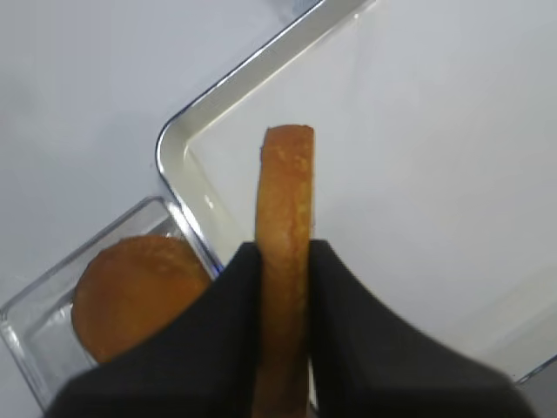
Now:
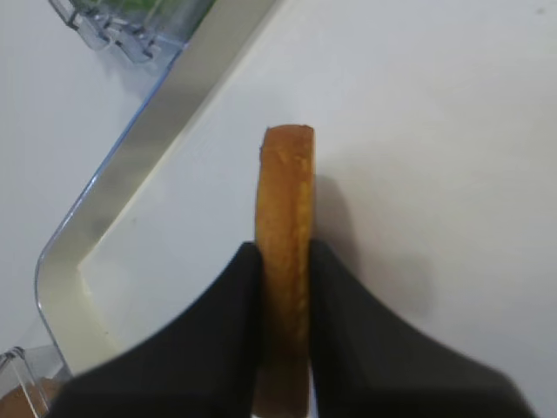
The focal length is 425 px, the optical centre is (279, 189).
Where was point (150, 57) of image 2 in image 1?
out of view
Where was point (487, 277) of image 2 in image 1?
[541, 160]
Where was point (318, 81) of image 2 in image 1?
[442, 25]
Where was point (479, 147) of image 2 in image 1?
[546, 84]
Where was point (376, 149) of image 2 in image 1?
[480, 77]
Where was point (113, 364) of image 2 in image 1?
on the gripper
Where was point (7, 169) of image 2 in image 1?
[85, 46]
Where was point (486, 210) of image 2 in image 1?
[546, 121]
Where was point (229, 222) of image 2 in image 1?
[353, 116]
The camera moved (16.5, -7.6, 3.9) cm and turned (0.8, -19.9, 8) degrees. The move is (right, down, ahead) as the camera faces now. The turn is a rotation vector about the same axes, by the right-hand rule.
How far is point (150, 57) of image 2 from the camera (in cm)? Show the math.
Same point in image 1: out of view, so can't triangulate
Estimated depth ≈ 19.6 cm
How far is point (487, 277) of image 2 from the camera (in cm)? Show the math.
Same point in image 1: (541, 160)
Lens distortion: small
With the camera's turn undone = (541, 160) rotated by (-0.8, 19.9, -8) degrees = (803, 94)
Disparity in x = 803 − 487 = 316 px
Pixels from centre = 803 − 279 = 524 px
Depth = (focal length × move right − pixels from centre × move ahead) / disparity = (425 × 16.5 − 524 × 3.9) / 316 = (7012.5 − 2043.6) / 316 = 4968.9 / 316 = 15.7 cm
